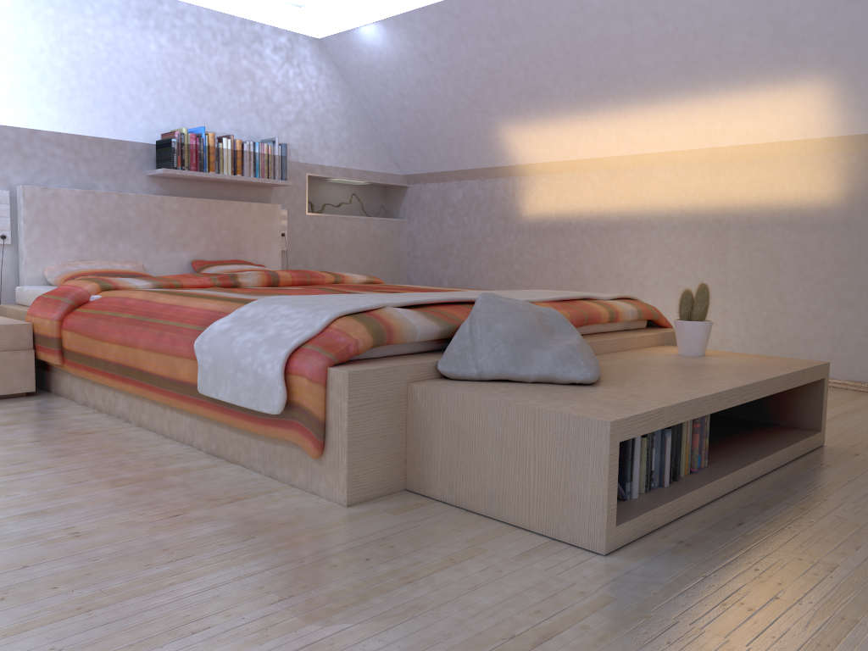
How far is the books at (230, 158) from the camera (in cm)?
487.1
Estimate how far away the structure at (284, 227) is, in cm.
532.0
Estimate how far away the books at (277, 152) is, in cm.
508.8
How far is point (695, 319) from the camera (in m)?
2.77
